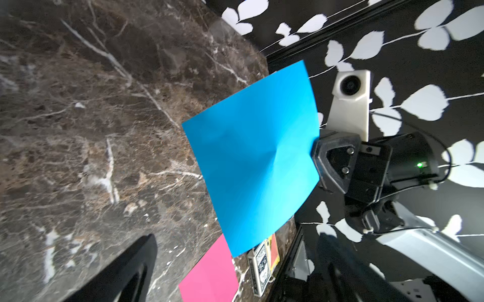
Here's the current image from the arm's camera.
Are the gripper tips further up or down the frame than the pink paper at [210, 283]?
Up.
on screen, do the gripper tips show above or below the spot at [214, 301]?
Above.
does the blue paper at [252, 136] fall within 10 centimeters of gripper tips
Yes.
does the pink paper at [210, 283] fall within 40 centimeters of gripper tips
Yes.
